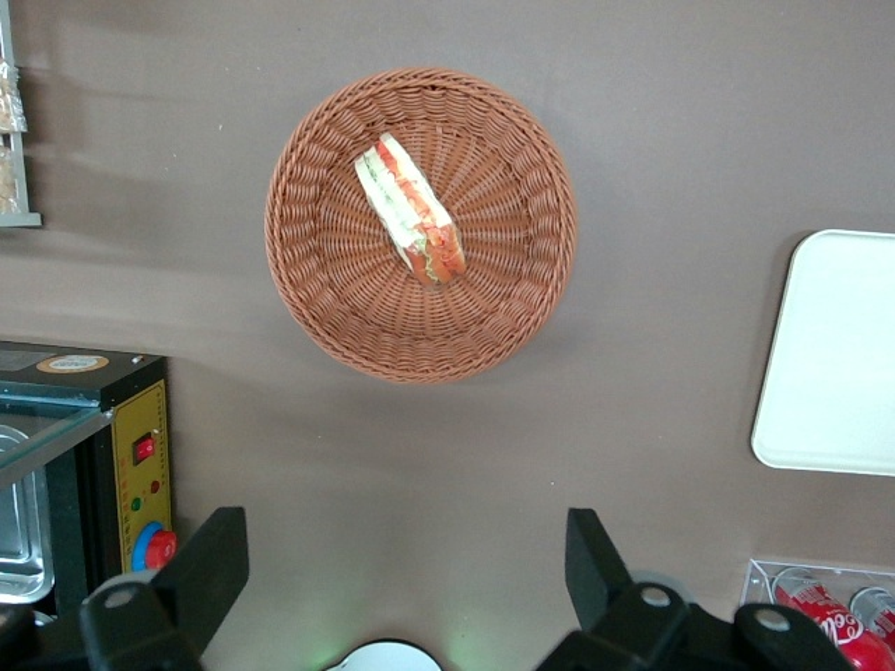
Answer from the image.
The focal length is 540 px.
- Looking at the basket at 334,301, how wide is it?
- 29.4 cm
- will need to grip the sandwich at 410,208, how wide is it
- 4.9 cm
- What is the true 3D distance from the table at 657,139 to the sandwich at 410,208?
- 26.8 cm
- If you measured the sandwich at 410,208 with a tape, what would you get along its longest side?
- 14.8 cm
